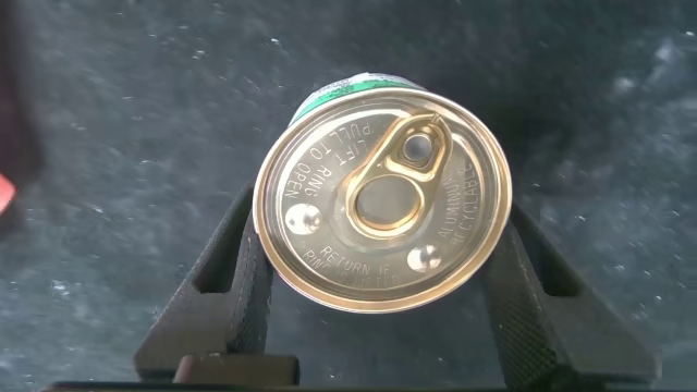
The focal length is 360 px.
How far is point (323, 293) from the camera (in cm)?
10.5
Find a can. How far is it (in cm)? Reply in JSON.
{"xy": [381, 210], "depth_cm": 9.7}
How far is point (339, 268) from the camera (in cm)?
10.3
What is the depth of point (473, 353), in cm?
16.6
